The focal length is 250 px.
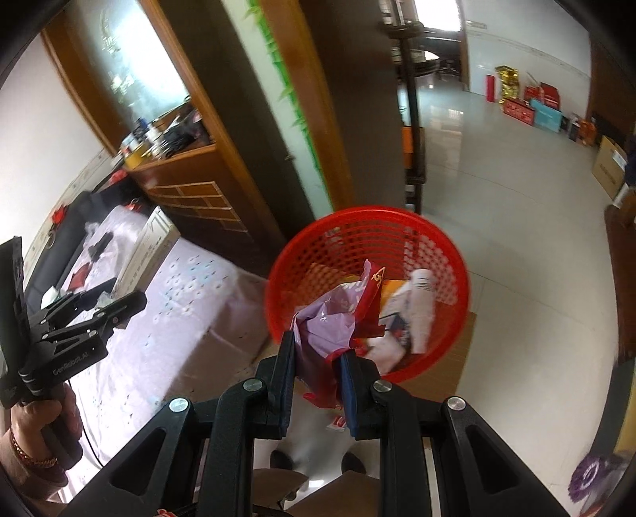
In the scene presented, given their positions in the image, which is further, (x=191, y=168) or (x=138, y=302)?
(x=191, y=168)

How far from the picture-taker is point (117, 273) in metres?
0.46

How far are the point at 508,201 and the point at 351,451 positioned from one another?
63.36 inches

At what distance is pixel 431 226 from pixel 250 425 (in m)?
0.26

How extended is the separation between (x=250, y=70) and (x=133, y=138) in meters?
0.77

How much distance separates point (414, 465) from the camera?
0.04 m

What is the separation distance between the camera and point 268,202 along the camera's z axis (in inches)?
22.34

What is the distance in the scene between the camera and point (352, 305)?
11.5cm

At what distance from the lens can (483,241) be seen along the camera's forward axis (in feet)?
3.43

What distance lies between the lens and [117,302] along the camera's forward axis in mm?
145

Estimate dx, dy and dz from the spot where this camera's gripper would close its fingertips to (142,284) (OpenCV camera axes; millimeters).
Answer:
(-152, -27, 47)

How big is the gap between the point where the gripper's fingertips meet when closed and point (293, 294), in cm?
15.8

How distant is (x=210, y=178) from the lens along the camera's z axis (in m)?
0.56

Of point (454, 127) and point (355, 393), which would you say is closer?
point (355, 393)

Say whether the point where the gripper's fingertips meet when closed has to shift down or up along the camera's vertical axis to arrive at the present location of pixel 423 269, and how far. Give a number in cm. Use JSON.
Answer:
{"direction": "up", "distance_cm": 4.3}

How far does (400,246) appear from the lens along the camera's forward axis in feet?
0.98

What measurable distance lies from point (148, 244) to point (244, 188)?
15.94 inches

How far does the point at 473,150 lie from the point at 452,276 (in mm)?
1936

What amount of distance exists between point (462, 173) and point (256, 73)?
1.52 meters

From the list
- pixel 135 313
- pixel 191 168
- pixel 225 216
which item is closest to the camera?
pixel 135 313

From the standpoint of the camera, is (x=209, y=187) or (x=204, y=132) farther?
(x=209, y=187)

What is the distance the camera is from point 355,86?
0.27m

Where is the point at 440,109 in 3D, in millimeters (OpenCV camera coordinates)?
(1384, -1809, 1948)

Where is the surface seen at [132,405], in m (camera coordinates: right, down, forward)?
(-0.278, 0.201, 0.256)

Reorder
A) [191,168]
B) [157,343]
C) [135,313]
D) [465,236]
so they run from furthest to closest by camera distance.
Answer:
[465,236] → [191,168] → [157,343] → [135,313]

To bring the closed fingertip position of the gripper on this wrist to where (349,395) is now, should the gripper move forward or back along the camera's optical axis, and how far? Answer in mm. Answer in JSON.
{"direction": "back", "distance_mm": 54}

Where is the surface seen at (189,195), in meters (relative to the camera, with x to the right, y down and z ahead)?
(-0.404, -0.256, 0.687)
